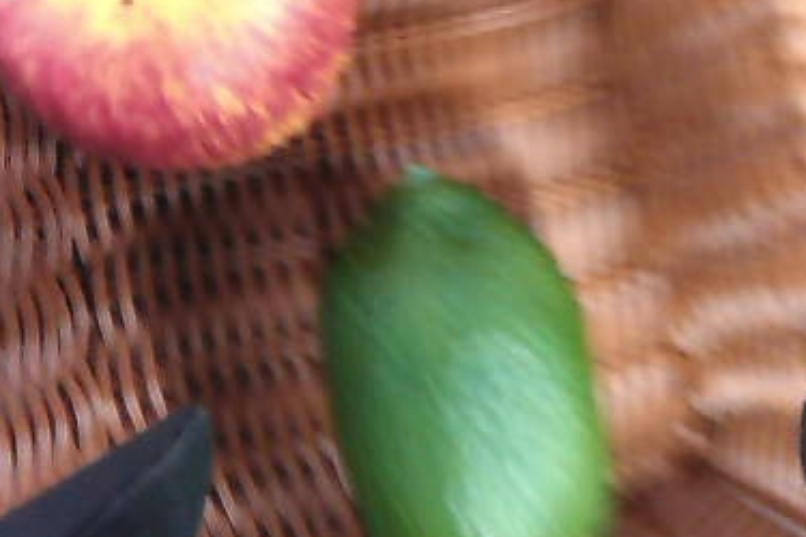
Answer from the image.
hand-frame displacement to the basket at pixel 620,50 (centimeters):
right 2.6, up 2.0, forward 13.3
